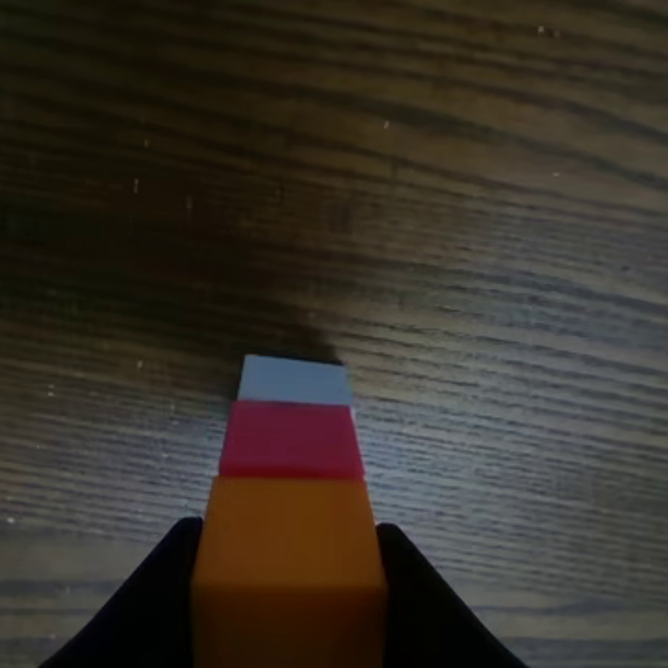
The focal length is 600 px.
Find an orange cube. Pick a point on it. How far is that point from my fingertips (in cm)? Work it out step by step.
Where the fingertips would meet: at (281, 558), depth ≈ 9.6 cm
Orange cube: at (286, 585), depth ≈ 7.7 cm
Forward = object depth − fingertip depth = 7.7 − 9.6 = -1.9 cm
Right of the fingertips ≈ 0.1 cm
Down from the fingertips ≈ -0.4 cm
Distance = √(forward² + right² + down²) = √((-1.9)² + 0.1² + (-0.4)²) = 1.9 cm
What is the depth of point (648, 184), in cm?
14.2
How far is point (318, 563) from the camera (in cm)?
8.0
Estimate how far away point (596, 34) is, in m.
0.132
